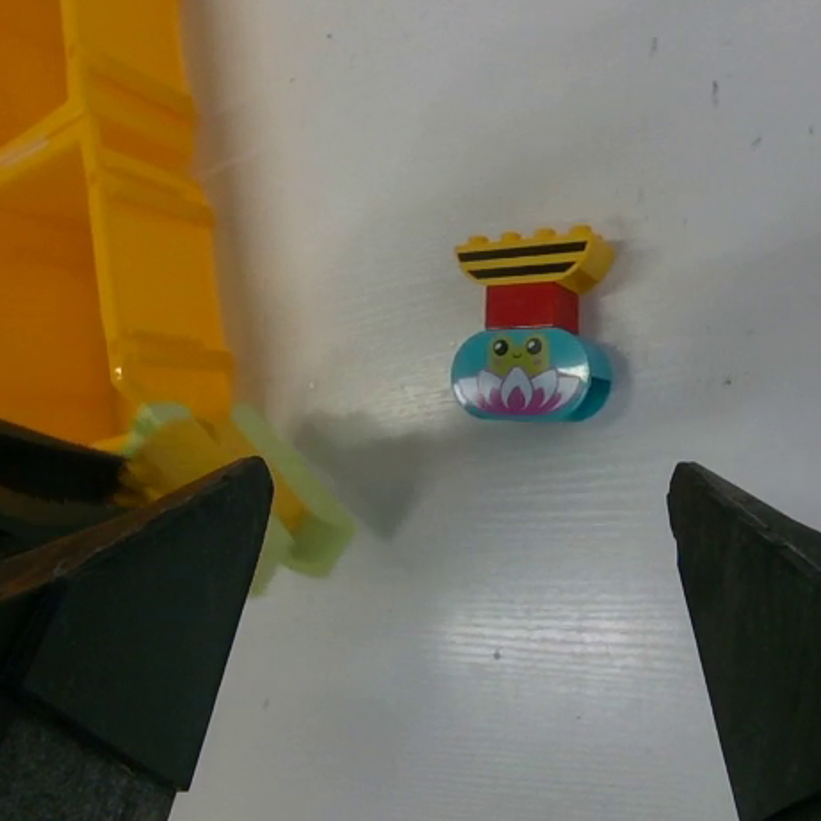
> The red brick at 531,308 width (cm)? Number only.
1.9
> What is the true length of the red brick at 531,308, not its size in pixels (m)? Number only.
0.039
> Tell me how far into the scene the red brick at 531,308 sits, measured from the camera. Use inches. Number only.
11.5
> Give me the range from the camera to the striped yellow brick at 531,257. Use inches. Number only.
11.5
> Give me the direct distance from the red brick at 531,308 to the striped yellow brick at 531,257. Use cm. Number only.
2.2
